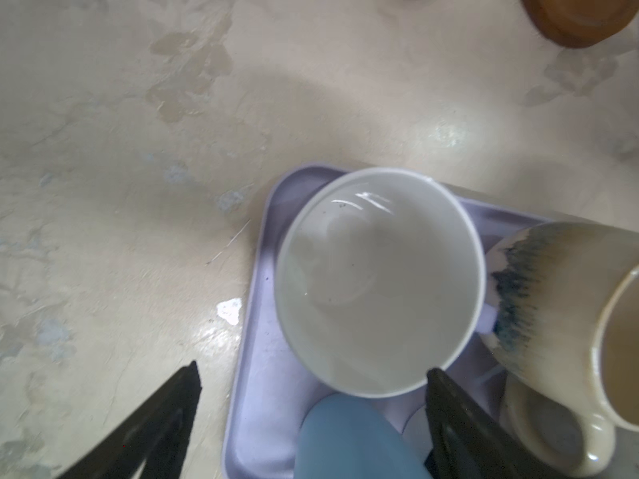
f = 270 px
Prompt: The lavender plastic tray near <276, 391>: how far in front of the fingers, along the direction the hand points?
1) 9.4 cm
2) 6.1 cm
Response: 2) 6.1 cm

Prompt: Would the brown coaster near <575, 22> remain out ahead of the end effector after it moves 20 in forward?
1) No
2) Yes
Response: 1) No

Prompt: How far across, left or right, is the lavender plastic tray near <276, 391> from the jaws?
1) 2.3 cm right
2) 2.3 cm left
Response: 2) 2.3 cm left

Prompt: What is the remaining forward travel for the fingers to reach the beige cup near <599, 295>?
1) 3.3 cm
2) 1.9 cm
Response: 1) 3.3 cm

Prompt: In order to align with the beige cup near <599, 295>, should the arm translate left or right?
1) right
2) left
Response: 1) right

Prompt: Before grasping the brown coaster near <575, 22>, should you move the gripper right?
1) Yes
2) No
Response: 1) Yes

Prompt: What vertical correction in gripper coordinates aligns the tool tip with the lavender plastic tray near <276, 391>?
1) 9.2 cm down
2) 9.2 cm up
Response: 1) 9.2 cm down

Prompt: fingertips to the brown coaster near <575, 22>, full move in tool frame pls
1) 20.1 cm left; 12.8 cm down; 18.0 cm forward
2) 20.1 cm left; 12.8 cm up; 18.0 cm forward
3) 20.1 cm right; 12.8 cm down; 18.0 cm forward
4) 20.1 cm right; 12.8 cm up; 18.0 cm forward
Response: 4) 20.1 cm right; 12.8 cm up; 18.0 cm forward

